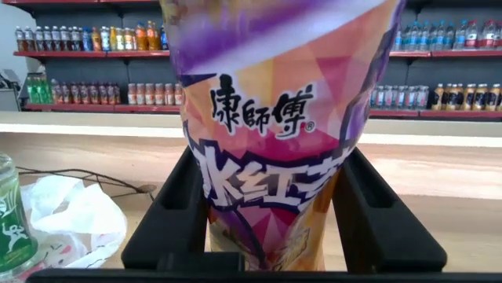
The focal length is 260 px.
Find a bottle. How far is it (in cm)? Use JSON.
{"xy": [459, 44], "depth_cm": 166.9}
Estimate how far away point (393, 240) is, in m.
0.070
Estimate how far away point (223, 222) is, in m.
0.091
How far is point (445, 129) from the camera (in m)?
0.504
